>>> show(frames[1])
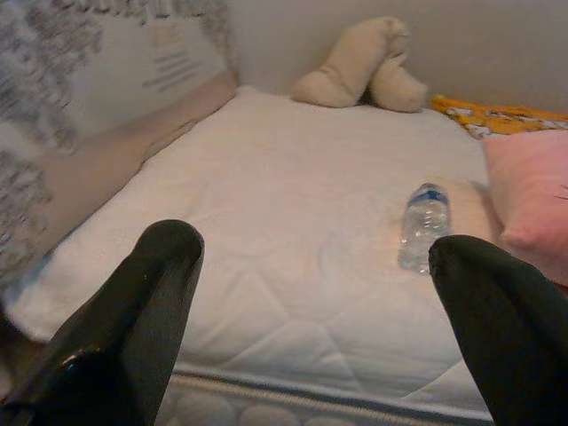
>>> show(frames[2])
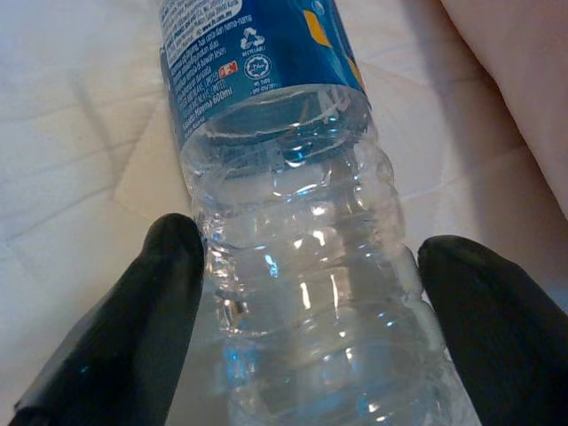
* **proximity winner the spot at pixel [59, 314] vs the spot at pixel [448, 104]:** The spot at pixel [59, 314].
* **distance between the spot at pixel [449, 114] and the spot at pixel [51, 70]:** 17.2 centimeters.
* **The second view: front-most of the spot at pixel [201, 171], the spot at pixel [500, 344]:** The spot at pixel [500, 344].
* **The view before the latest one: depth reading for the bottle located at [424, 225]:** 50.6 centimeters.
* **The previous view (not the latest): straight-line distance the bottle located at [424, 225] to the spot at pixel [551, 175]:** 16.1 centimeters.
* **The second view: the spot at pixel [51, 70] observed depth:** 13.9 centimeters.
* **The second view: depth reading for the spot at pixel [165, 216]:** 9.6 centimeters.
